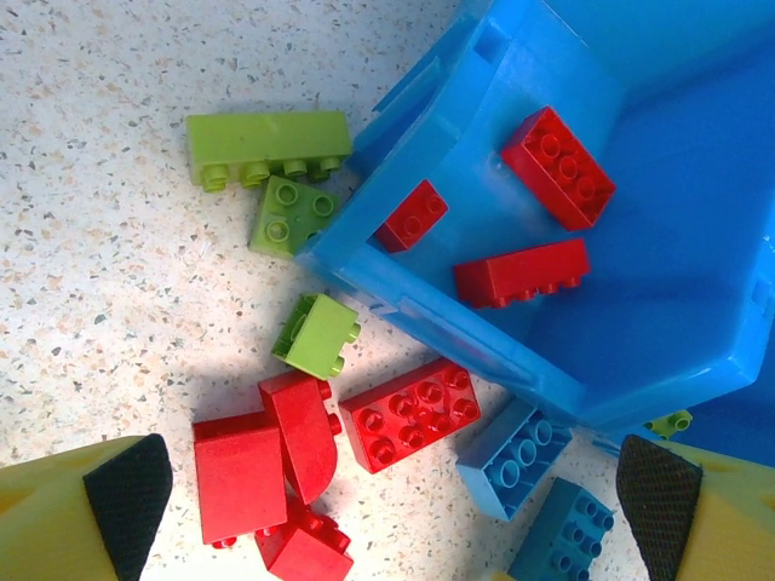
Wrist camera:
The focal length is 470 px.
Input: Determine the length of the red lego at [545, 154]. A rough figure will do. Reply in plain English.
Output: It's 7 centimetres long.
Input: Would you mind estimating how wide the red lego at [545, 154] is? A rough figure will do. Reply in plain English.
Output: About 4 centimetres, judging by the image.
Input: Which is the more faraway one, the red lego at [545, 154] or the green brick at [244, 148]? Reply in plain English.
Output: The red lego is the more distant one.
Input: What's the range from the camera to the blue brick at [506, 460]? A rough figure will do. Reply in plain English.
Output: Looks like 23 centimetres.
